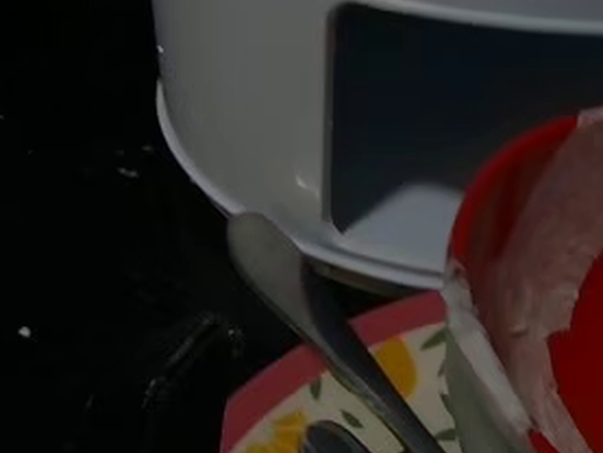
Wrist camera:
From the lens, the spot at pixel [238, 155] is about 25.2cm away.
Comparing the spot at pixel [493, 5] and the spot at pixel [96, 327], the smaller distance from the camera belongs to the spot at pixel [493, 5].
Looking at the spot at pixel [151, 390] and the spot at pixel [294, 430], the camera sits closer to the spot at pixel [151, 390].
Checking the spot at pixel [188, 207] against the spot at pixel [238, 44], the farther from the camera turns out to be the spot at pixel [188, 207].
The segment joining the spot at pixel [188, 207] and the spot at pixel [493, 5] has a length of 13.9cm.
